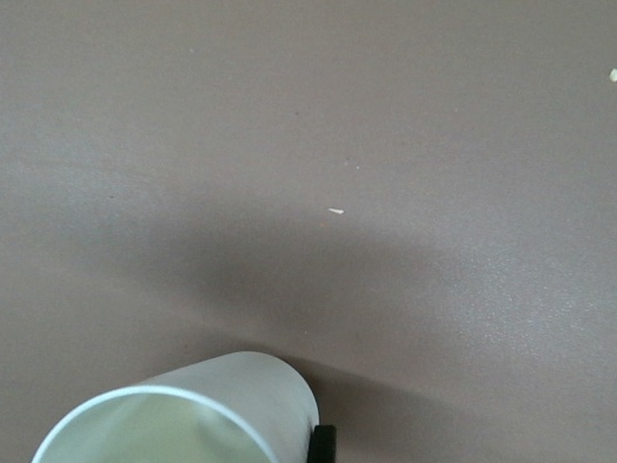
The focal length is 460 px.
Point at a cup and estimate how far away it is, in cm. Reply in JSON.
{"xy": [212, 421], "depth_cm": 19.7}
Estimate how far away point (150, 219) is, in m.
0.208
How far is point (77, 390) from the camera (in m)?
0.213
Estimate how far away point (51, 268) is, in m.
0.213
